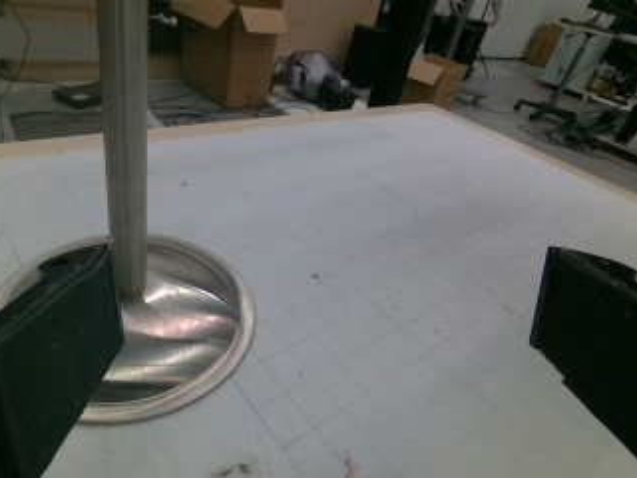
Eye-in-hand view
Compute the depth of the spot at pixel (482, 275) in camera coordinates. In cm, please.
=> It's about 36.6 cm away.
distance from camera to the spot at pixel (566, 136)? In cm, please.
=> Close to 330.4 cm.
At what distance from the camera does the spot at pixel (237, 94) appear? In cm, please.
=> Depth: 231.2 cm.
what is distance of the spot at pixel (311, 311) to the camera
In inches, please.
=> It's 11.3 in away.
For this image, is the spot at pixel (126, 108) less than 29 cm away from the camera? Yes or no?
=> Yes
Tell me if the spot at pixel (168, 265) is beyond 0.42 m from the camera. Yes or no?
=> No
